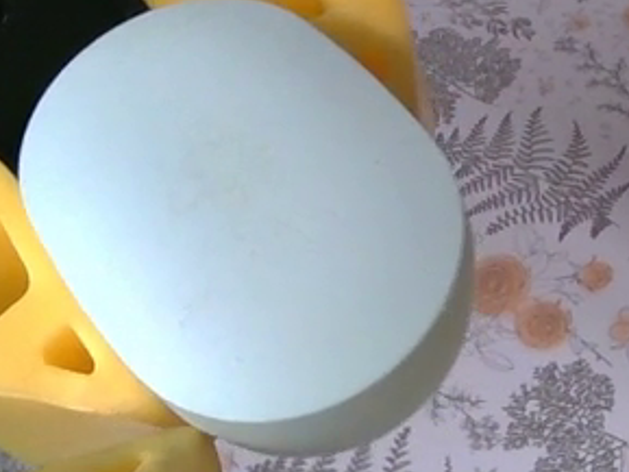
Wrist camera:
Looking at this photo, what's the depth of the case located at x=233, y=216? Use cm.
That's 9.2 cm.
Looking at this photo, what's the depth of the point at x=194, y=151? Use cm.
It's roughly 9.6 cm from the lens.
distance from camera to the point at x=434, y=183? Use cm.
Roughly 8.9 cm from the viewpoint.
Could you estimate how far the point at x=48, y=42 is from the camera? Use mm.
Close to 149 mm.
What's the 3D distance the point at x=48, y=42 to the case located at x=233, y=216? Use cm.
Estimated: 7.4 cm.
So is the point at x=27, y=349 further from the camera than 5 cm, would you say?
yep
